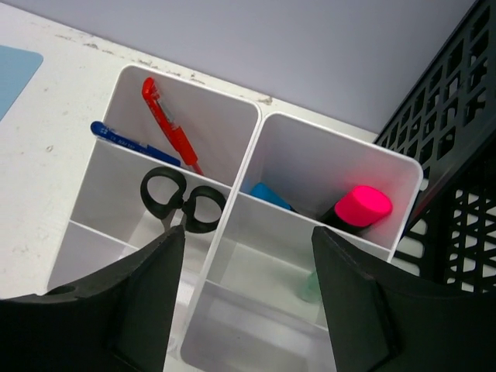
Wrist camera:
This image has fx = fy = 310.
[request] With the camera turned upside down around its lens axis, which side of the red pen at 174,133 would the pink cap at 364,205 be on, right or left?
[reply] left
[request] After rotating the photo 90 degrees counterclockwise, is the pink cap at 364,205 lower or higher than the red pen at 174,133?
[reply] higher
[request] Where should a robot be, right or left of the blue clipboard at 19,65, to push it away from the side edge of the picture it's nearest?
[reply] left
